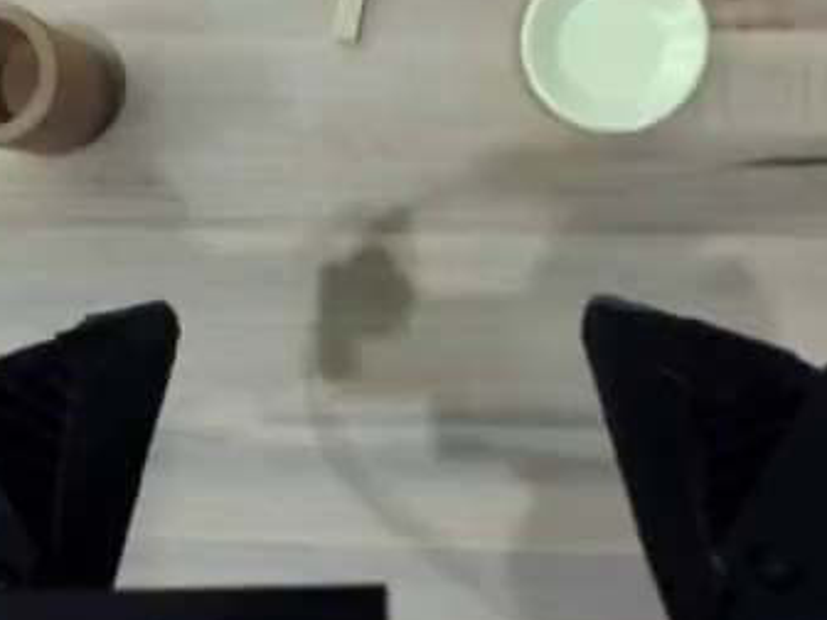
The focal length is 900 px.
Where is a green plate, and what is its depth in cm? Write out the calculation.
Position in the image: (616, 38)
Opposite edges: (523, 40), (707, 40)
Size in pixels = 707 - 523 = 184 px
Actual size ≈ 7.8 cm
Distance = focal length × actual size / size in pixels = 900 × 7.8 / 184 = 38.2 cm
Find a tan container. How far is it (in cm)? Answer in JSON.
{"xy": [43, 107], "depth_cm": 35.9}
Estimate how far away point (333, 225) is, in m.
0.410
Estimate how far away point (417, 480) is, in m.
0.413
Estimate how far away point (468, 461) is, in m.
0.411
